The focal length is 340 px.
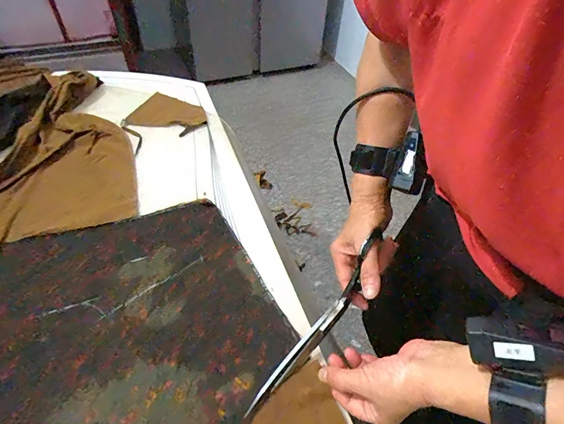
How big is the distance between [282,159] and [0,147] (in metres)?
1.109

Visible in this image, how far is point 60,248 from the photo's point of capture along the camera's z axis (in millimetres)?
488

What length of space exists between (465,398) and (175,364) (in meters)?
0.305

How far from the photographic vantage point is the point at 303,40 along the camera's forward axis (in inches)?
58.25

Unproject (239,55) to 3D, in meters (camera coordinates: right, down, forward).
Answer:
(-0.183, -0.673, 1.469)

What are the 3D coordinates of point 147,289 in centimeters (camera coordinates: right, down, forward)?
(-18.2, 10.6, 46.3)

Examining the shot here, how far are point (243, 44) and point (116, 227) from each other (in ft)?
3.889

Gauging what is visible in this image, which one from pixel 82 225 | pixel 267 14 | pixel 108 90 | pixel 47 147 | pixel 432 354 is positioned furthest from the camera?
pixel 267 14

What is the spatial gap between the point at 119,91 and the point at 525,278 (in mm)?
754

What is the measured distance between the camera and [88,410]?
36.8cm

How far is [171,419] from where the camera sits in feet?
1.203

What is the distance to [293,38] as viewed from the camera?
4.677ft

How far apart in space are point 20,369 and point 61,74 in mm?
551

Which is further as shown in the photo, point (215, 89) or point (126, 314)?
point (215, 89)

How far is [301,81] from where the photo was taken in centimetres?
164.4

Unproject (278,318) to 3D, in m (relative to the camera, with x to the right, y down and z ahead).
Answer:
(-0.004, 0.140, 0.448)

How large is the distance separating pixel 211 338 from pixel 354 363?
17.6 cm

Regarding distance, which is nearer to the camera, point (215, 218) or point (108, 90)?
point (215, 218)

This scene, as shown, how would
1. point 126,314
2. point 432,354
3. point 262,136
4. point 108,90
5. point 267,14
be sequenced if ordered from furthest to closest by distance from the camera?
point 262,136
point 267,14
point 108,90
point 126,314
point 432,354

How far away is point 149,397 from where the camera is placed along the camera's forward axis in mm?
380

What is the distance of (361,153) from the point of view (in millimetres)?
435

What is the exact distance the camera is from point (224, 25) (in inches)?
51.91
